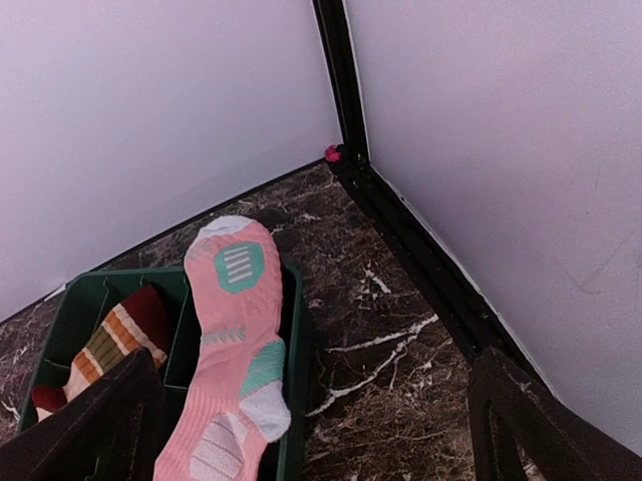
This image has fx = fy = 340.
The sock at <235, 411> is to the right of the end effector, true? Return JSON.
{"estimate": false}
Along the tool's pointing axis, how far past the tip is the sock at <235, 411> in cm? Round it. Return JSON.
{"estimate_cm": 7}
